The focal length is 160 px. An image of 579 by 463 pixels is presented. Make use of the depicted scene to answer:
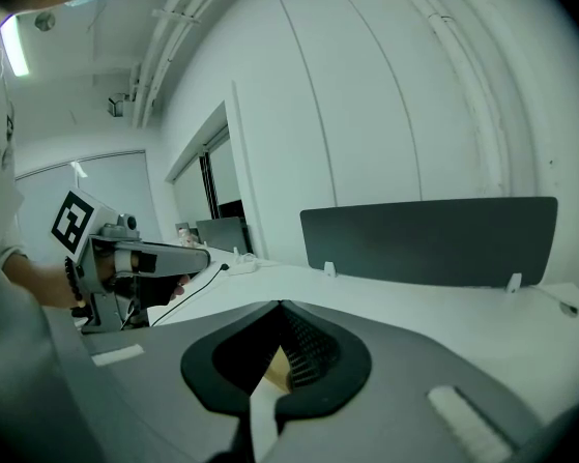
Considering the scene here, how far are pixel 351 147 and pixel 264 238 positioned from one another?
647 mm

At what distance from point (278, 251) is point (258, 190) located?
357mm

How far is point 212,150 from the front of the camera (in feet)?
4.28

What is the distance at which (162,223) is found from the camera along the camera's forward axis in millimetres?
2103

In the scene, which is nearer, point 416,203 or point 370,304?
point 416,203

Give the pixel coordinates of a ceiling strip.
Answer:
[18,45]

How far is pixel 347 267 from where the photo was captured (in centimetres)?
51.8

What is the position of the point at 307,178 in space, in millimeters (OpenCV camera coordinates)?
(76, -222, 637)

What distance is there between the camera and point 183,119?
119.1 cm

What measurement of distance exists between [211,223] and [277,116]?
85.3cm

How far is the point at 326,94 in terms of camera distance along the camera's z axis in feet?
1.56

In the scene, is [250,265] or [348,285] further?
[250,265]

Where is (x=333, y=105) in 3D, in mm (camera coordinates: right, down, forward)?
(169, -469, 477)

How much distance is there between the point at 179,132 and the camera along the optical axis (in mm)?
1304

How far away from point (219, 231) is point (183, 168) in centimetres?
144.6

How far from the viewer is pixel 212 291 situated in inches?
23.27

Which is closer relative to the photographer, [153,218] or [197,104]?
[197,104]

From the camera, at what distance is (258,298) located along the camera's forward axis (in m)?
0.51
